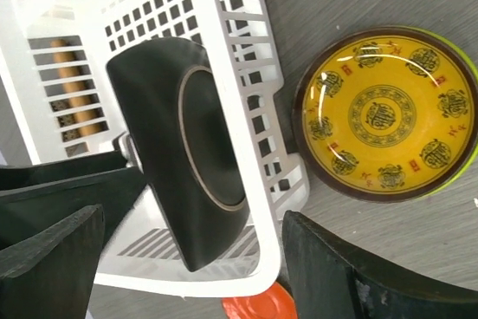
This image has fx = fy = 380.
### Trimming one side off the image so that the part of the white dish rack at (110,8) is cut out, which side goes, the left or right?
Left

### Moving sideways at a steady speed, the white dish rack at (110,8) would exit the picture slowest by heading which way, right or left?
Right

